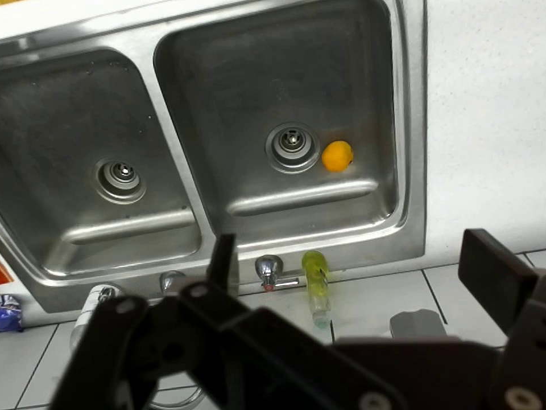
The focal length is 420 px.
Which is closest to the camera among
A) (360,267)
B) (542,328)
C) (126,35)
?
(542,328)

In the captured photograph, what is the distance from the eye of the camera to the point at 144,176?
851 millimetres

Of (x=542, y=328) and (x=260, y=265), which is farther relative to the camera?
(x=260, y=265)

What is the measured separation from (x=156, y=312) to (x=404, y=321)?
1.903ft

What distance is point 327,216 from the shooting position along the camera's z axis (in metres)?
0.826

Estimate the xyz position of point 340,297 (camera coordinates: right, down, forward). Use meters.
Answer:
(0.130, 0.179, 0.806)

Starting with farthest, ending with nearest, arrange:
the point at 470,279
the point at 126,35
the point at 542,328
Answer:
1. the point at 126,35
2. the point at 470,279
3. the point at 542,328

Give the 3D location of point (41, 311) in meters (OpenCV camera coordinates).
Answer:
(-0.492, 0.225, 0.882)

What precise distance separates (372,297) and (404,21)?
47.7cm

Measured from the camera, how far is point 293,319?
30.91 inches

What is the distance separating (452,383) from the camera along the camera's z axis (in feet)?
0.275

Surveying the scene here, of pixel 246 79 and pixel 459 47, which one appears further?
pixel 246 79

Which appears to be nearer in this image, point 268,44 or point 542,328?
point 542,328

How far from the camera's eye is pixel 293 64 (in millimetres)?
746

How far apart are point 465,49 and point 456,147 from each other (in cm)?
16.5

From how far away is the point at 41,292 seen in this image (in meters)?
0.839

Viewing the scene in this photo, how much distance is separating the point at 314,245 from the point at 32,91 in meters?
0.589

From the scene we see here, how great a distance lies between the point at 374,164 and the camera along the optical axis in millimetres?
848

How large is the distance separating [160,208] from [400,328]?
53.8 centimetres

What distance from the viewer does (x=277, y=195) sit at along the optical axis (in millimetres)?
889

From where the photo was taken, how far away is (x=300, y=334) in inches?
3.56

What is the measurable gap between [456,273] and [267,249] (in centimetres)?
36.6

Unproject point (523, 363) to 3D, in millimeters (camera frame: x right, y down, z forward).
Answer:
(47, 30, 78)
